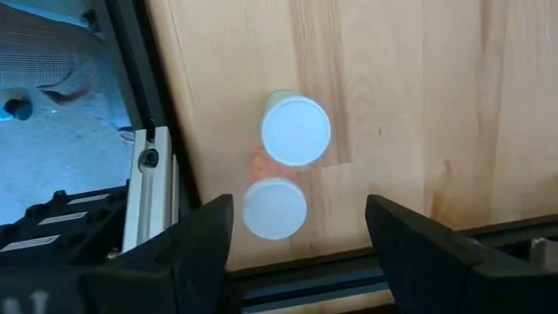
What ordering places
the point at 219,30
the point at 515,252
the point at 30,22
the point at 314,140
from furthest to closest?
the point at 30,22, the point at 515,252, the point at 219,30, the point at 314,140

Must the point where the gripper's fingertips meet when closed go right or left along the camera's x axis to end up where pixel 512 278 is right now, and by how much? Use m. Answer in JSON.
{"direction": "right", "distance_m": 0.032}

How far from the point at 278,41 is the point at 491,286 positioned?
138 millimetres

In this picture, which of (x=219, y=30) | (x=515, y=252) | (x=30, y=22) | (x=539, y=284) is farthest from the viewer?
(x=30, y=22)

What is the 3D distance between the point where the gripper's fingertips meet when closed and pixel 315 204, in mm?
81

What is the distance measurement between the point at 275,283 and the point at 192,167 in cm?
9.3

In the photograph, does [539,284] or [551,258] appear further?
[551,258]

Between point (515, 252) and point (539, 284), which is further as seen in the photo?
point (515, 252)

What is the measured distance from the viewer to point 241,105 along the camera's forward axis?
0.539ft

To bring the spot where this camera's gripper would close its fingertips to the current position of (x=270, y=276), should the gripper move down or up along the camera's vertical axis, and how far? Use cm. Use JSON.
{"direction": "down", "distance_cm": 6.6}

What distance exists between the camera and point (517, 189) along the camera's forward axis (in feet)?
0.62

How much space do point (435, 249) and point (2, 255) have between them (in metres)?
0.32

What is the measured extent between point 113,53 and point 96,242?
0.605 feet

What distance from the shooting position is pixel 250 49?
0.507 ft

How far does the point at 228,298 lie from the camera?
182 mm

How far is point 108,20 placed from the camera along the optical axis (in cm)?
14.2

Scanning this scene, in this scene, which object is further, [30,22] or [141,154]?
[30,22]

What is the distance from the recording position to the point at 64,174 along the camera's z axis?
1.01m

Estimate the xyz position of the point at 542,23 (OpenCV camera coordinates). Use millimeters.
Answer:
(147, -72, 154)

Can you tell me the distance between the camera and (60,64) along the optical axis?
0.46 meters

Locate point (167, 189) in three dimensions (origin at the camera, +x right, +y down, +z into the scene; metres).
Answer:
(-0.059, 0.019, 0.150)

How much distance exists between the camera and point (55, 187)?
1.02 meters

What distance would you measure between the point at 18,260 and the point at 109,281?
27.3 centimetres

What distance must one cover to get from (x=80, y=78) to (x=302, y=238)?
20.38 inches

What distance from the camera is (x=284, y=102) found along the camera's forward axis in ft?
0.33

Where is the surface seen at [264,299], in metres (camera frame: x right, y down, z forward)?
(-0.009, 0.097, 0.186)

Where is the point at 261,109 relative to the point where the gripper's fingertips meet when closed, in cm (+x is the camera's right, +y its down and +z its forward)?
(-2.0, -4.4, 5.7)
